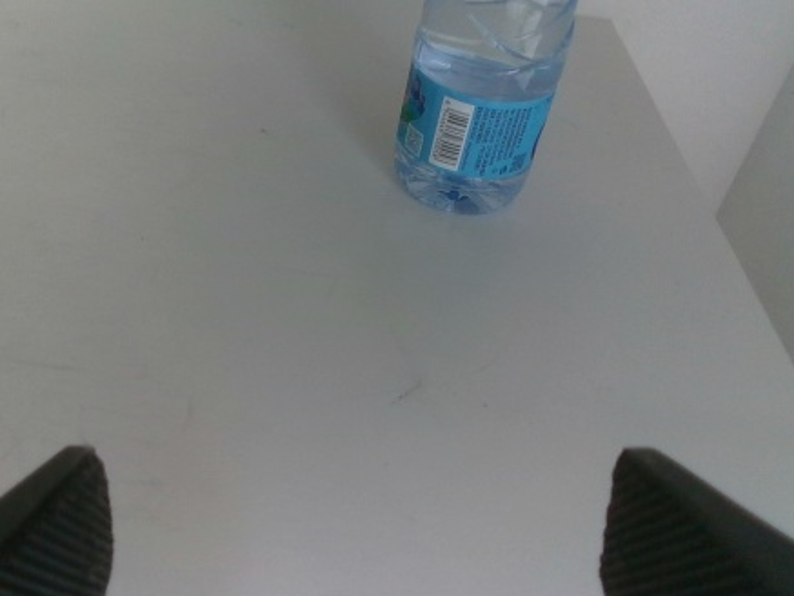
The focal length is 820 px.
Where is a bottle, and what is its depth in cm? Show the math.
Location: (495, 31)
Endpoints: (414, 59), (553, 94)
Size in pixels = sqrt((553 - 414)^2 + (94 - 59)^2) = 143 px
True size ≈ 6.2 cm
Distance from the camera = focal length * true size / size in pixels = 820 * 6.2 / 143 = 35.6 cm
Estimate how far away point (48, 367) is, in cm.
29.1
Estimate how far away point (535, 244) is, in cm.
38.3
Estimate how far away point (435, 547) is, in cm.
25.8
